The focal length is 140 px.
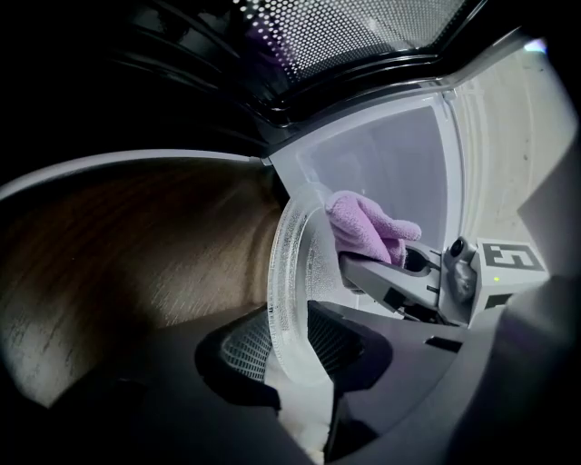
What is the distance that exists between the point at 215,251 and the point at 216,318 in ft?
0.14

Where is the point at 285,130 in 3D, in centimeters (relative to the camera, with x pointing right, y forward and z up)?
(-0.4, 9.6, 8.5)

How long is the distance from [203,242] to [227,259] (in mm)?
21

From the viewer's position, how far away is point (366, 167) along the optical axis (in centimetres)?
34.6

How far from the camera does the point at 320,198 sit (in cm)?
14.9

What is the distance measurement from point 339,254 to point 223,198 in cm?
12.1

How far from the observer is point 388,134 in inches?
9.37

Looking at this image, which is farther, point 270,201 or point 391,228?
point 270,201

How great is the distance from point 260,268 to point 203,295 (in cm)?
5.8

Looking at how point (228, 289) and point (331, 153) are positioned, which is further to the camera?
point (331, 153)

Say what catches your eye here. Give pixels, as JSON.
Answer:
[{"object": "glass turntable plate", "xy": [296, 282]}]

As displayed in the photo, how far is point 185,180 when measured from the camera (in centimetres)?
7.3

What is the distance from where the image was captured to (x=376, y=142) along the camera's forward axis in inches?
11.31

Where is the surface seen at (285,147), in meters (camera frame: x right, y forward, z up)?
(-0.005, 0.141, 0.099)

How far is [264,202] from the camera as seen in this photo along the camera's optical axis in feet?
0.51

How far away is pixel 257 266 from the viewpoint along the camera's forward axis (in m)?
0.12

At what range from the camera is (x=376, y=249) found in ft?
0.36
